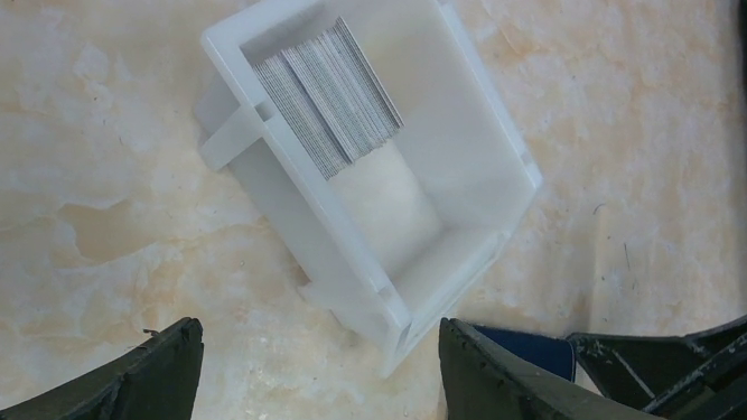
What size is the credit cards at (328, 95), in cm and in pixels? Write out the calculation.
Actual size ≈ 5.2 cm
Edges: (298, 44), (363, 155)
Size in pixels = sqrt((363 - 298)^2 + (155 - 44)^2) = 129 px
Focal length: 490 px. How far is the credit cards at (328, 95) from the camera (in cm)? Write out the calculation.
Depth = focal length * actual size / size in pixels = 490 * 5.2 / 129 = 19.8 cm
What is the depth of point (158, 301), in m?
0.24
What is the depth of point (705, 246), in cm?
47.5
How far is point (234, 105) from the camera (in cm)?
21.3
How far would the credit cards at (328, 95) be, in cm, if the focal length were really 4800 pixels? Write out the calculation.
Depth = focal length * actual size / size in pixels = 4800 * 5.2 / 129 = 193.5 cm
